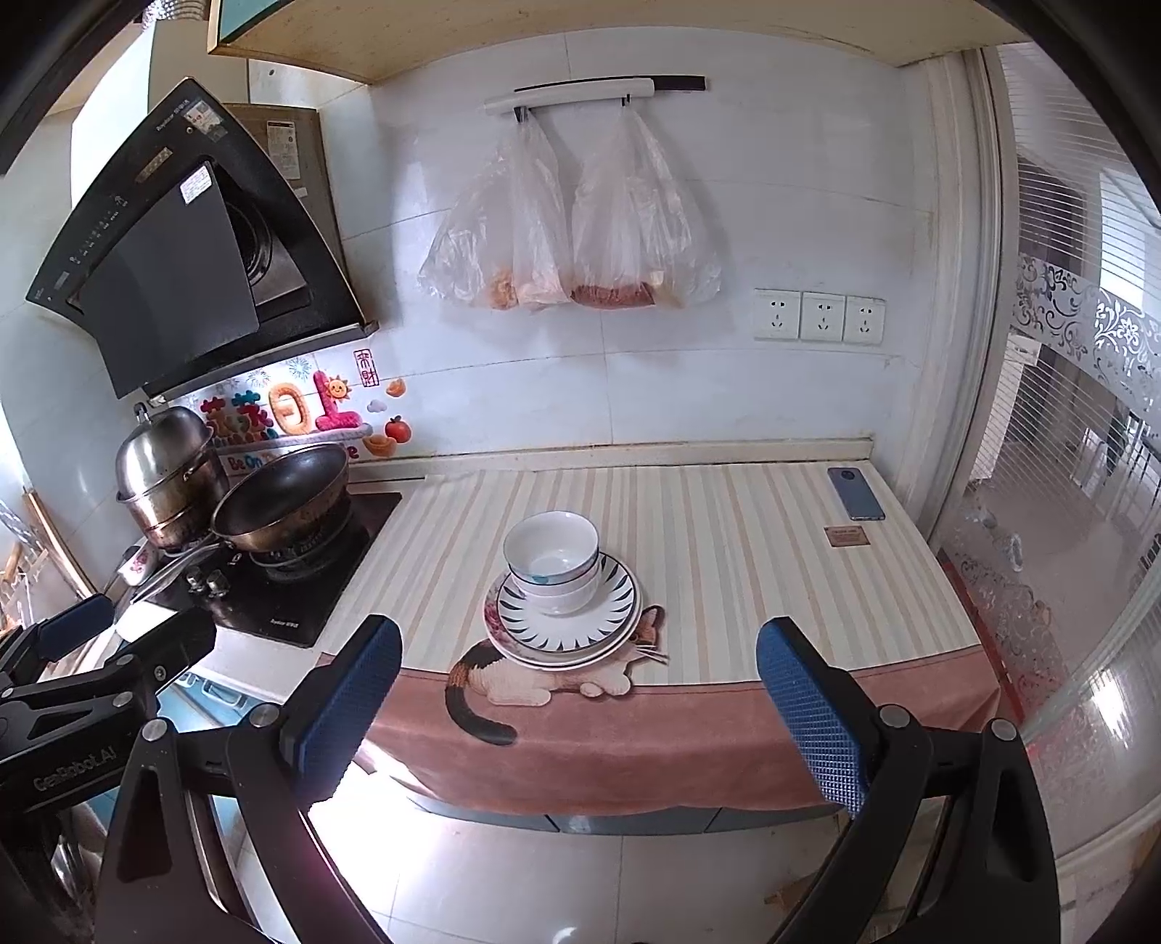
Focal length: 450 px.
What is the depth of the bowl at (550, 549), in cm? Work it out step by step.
Actual size ≈ 11.6 cm
Opposite edges: (506, 559), (597, 536)
Size in the image = √((597 − 506)² + (559 − 536)²) = 94 px
Distance from the camera = focal length × actual size ÷ size in the image = 450 × 11.6 ÷ 94 = 55.5 cm
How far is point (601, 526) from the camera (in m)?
0.741
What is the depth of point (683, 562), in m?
0.655
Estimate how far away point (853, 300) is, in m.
0.630
